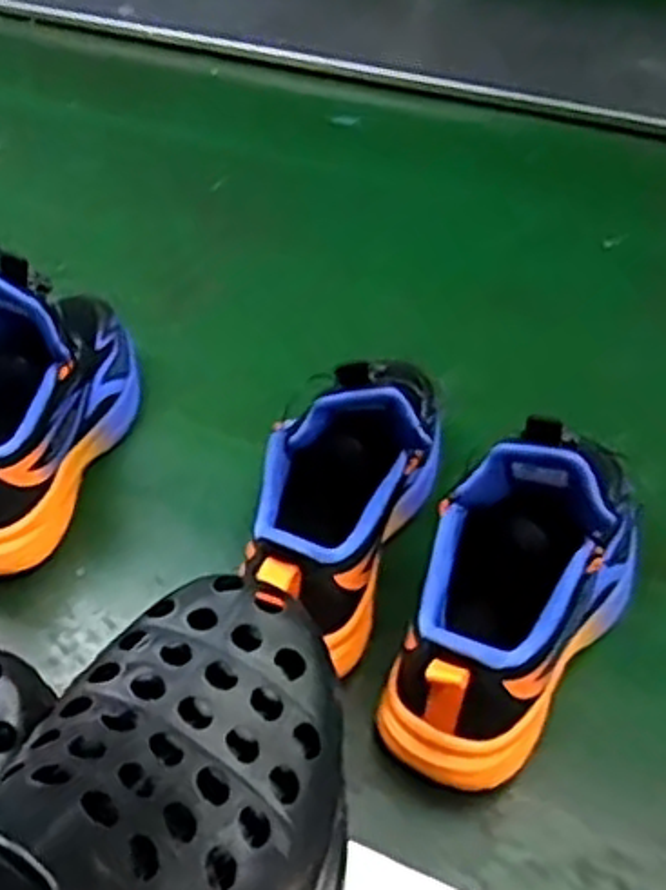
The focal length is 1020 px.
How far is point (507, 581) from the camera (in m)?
0.501
